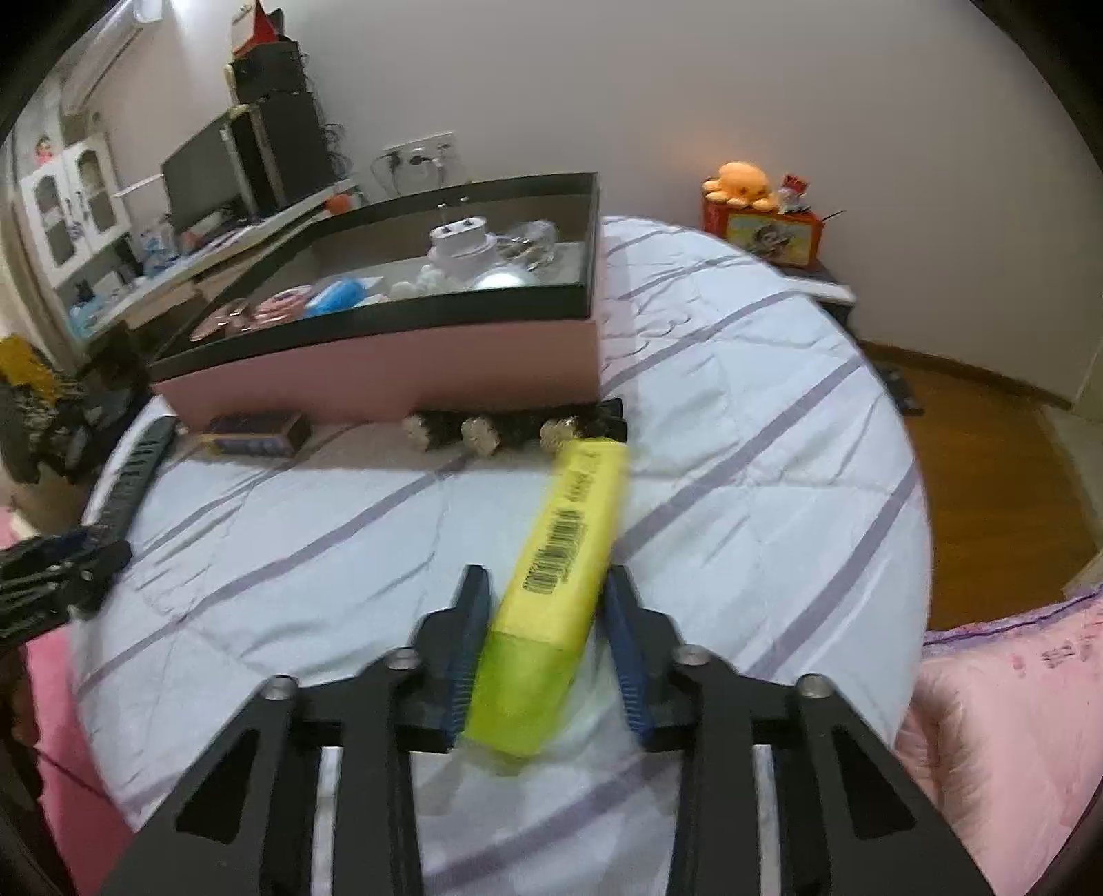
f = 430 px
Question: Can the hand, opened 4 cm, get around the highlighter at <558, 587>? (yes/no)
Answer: yes

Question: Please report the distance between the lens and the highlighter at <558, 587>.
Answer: 10.3 cm

